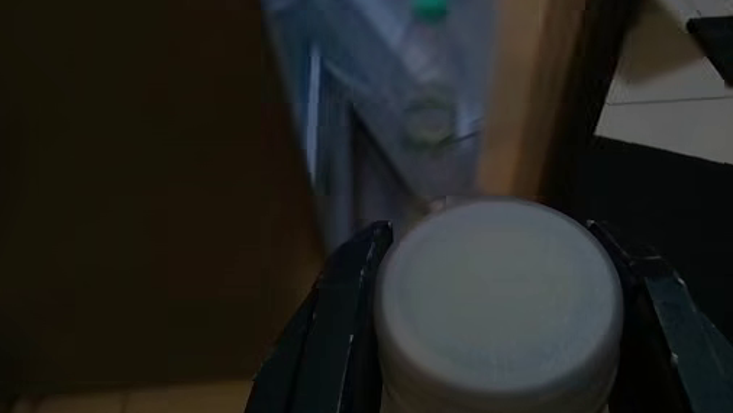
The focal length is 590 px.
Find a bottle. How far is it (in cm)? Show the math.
Pixel: (499, 299)
Opposite edges: (380, 359), (617, 359)
Span in pixels = 617 − 380 = 237 px
Actual span ≈ 3.1 cm
Distance = focal length × actual span / span in pixels = 590 × 3.1 / 237 = 7.7 cm
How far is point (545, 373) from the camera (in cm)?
7.1
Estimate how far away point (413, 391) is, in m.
0.075
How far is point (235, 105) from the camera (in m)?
0.399
